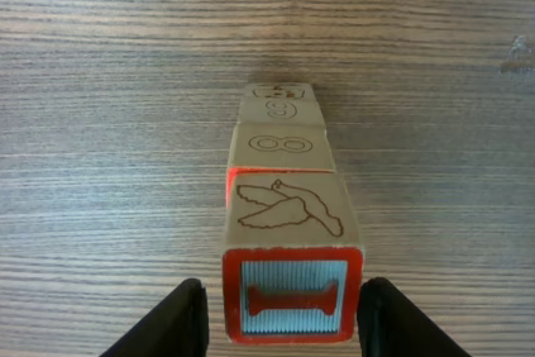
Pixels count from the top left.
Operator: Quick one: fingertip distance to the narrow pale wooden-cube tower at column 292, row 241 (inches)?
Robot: 0.8
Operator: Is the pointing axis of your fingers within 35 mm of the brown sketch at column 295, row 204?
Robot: yes
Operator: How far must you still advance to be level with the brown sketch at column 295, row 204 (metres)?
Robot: 0.010
